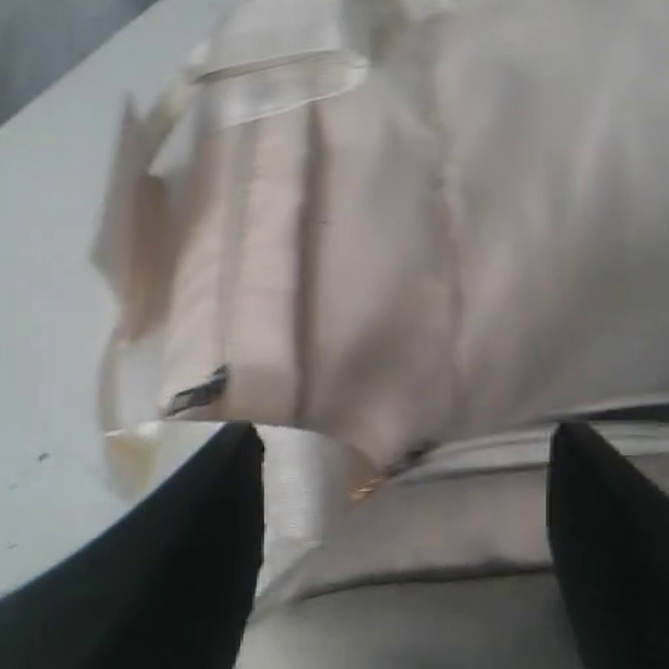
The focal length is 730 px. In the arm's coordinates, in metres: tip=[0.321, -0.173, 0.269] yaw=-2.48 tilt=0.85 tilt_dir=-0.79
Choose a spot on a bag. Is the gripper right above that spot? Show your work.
Bag: pixel (497, 193)
Spot straight below the gripper: (445, 549)
Offset right in the image ≈ 0.023 m
Offset up in the image ≈ 0.161 m
Image right, in the arm's axes = (cos(yaw), sin(yaw)) = (cos(-2.48), sin(-2.48)) = (-0.789, -0.614)
Image up, in the arm's axes = (-sin(yaw), cos(yaw)) = (0.614, -0.789)
Move = offset right × image right + offset up × image up = 0.023 × (-0.789, -0.614) + 0.161 × (0.614, -0.789) = (0.081, -0.141) m
Goal = tip + move = (0.321, -0.173) + (0.081, -0.141) = (0.402, -0.314) m
Distance to move = √(0.081² + (-0.141)²) = 0.163 m
Lined up (within 0.02 m)? 0.163 ≥ 0.02, so no
